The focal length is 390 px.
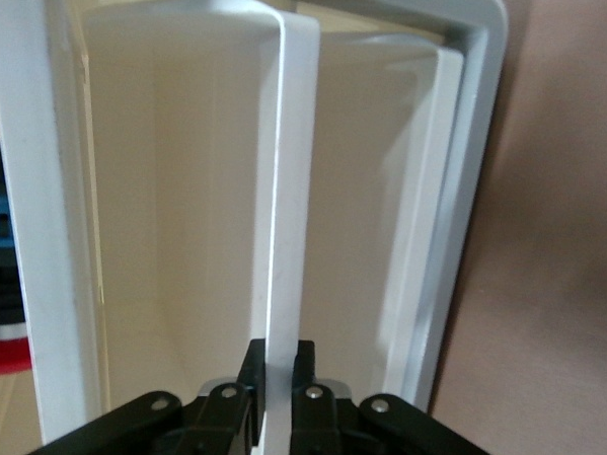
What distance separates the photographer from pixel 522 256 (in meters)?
0.152

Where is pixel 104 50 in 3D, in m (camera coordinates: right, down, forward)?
(-0.110, -0.098, 0.216)

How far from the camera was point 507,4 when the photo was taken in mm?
156

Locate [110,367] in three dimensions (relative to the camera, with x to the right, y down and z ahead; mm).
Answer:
(-150, 109, 305)

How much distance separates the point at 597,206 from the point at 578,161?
17 millimetres

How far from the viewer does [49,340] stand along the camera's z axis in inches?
4.33

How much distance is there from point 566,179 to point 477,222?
0.040 m

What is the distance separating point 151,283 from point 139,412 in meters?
0.318

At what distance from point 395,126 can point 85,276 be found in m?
0.130

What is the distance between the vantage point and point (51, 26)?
0.092 m

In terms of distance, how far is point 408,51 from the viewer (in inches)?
5.77

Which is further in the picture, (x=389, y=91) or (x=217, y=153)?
(x=217, y=153)

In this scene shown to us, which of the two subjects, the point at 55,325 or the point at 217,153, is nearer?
the point at 55,325

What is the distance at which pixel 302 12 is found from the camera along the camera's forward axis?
0.121 meters

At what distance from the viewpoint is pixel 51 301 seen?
10.7cm

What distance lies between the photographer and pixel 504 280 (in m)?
0.159

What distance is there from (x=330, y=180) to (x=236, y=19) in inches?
4.86

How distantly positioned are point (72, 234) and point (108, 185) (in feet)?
0.785

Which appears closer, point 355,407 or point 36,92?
point 36,92

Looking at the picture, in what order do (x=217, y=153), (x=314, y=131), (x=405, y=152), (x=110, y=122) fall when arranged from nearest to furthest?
1. (x=405, y=152)
2. (x=217, y=153)
3. (x=314, y=131)
4. (x=110, y=122)

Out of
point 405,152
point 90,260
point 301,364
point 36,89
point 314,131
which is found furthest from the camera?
point 314,131

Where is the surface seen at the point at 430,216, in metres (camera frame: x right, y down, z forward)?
(0.053, -0.005, 0.162)

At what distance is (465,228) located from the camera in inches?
6.66
